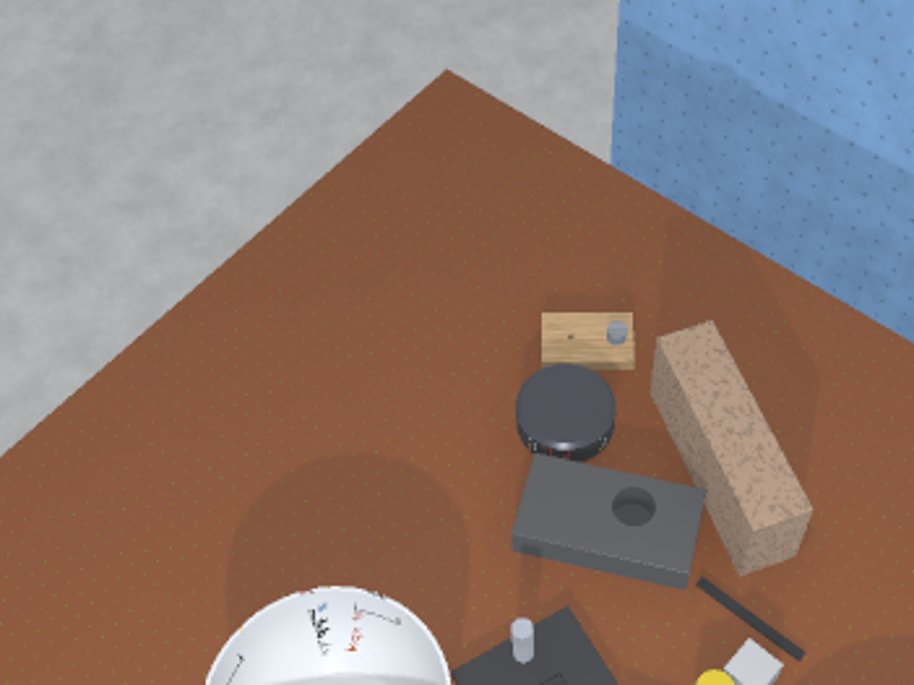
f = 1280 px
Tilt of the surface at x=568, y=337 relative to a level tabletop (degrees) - 0 degrees
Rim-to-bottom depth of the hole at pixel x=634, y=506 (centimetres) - 3.1 centimeters
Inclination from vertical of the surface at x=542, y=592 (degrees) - 90 degrees
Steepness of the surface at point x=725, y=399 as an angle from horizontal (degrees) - 0 degrees
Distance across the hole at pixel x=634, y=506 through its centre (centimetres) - 3.5 centimeters
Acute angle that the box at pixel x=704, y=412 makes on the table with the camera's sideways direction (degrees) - 72 degrees
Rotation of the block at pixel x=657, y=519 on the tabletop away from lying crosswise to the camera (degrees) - 16 degrees
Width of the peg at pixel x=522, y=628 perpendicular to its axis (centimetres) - 1.6 centimeters
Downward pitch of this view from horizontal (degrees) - 56 degrees
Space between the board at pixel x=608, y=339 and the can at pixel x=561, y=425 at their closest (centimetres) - 1.3 centimeters
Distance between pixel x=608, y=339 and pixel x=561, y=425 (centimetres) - 10.9 centimeters
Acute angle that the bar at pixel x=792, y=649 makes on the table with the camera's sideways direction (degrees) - 42 degrees
